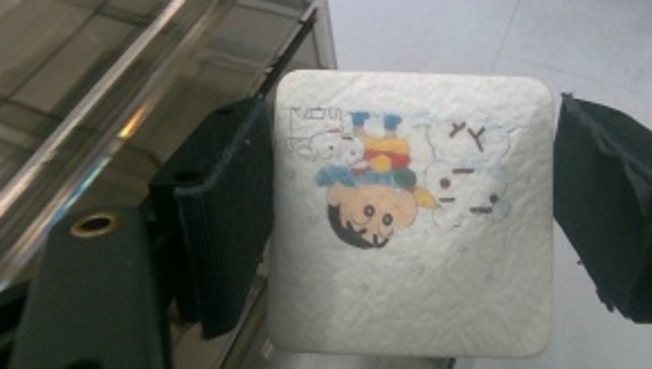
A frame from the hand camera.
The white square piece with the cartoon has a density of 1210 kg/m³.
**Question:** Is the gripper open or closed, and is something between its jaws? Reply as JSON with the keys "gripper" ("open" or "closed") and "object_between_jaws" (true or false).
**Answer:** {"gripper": "closed", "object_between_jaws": true}

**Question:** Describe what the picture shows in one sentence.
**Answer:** Two dark gripper jaws are on either side of a white, rounded square piece with an upside-down cartoon child and snowman on it, with a pale floor and a glass-and-metal surface behind.

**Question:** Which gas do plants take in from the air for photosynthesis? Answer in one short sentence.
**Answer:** Plants take in carbon dioxide for photosynthesis.

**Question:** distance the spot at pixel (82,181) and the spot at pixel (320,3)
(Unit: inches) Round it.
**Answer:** My estimate is 4 inches.

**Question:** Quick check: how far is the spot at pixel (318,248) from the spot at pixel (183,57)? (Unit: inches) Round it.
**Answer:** Looks like 2 inches.

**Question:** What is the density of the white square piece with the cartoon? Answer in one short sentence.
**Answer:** Its density is 1210 kg/m³.

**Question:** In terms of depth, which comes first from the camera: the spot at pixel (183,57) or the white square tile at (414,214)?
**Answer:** That would be the white square tile at (414,214).

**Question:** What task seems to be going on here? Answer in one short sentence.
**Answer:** The gripper seems to be picking up or moving a white square piece with a cartoon printed on it.

